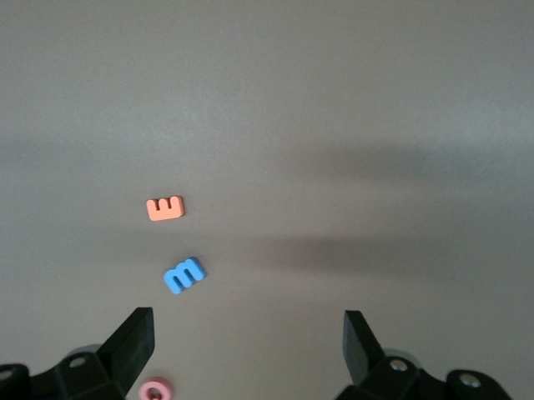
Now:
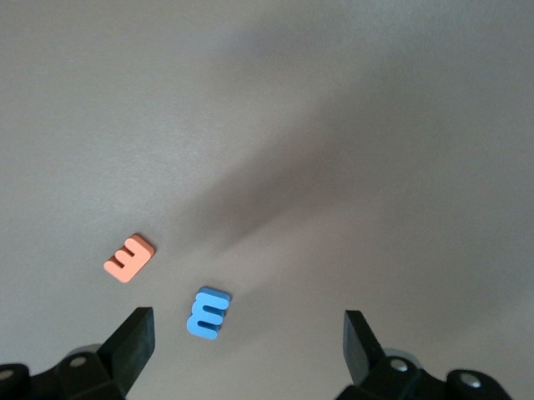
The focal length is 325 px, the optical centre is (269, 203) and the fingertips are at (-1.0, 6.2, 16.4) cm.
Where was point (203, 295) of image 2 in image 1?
[190, 262]
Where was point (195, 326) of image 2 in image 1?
[170, 278]
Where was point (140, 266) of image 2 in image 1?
[169, 217]
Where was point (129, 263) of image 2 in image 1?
[163, 211]
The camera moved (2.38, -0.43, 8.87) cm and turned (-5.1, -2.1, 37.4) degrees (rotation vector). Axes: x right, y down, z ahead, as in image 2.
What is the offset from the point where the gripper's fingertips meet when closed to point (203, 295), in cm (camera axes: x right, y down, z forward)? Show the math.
Same point in image 1: (190, 262)
Lens distortion: small
Corrected for the turn = (190, 262) rotated by (5.1, 2.1, -37.4) degrees = (245, 265)
Disparity in x = 245 − 203 = 42 px
Pixels from centre = 245 − 269 = -24 px
Depth = (focal length × move right − pixels from centre × move ahead) ÷ disparity = (325 × 2.38 − (-24) × 8.87) ÷ 42 = (773.5 − (-212.88)) ÷ 42 = 986.38 ÷ 42 = 23.5 cm
Right of the camera = (x − centre x) × depth ÷ focal length = (203 − 269) × 23.5 ÷ 325 = -4.8 cm
Down from the camera = (y − centre y) × depth ÷ focal length = (295 − 203) × 23.5 ÷ 325 = 6.7 cm
From the fingertips = (right, down, depth) − fingertips = (-4.8, 6.7, 23.5) − (-1.0, 6.2, 16.4) = (-3.8, 0.5, 7.1) cm
Would the fingertips close on that exact spot? no
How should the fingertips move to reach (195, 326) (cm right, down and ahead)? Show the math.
Same point in image 1: (170, 278)
Lens distortion: small
Corrected for the turn = (170, 278) rotated by (5.1, 2.1, -37.4) degrees = (239, 289)
Disparity in x = 239 − 195 = 44 px
Pixels from centre = 239 − 269 = -30 px
Depth = (focal length × move right − pixels from centre × move ahead) ÷ disparity = (325 × 2.38 − (-30) × 8.87) ÷ 44 = (773.5 − (-266.1)) ÷ 44 = 1039.6 ÷ 44 = 23.6 cm
Right of the camera = (x − centre x) × depth ÷ focal length = (195 − 269) × 23.6 ÷ 325 = -5.4 cm
Down from the camera = (y − centre y) × depth ÷ focal length = (326 − 203) × 23.6 ÷ 325 = 8.9 cm
From the fingertips = (right, down, depth) − fingertips = (-5.4, 8.9, 23.6) − (-1.0, 6.2, 16.4) = (-4.4, 2.7, 7.2) cm
Would the fingertips close on that exact spot? no
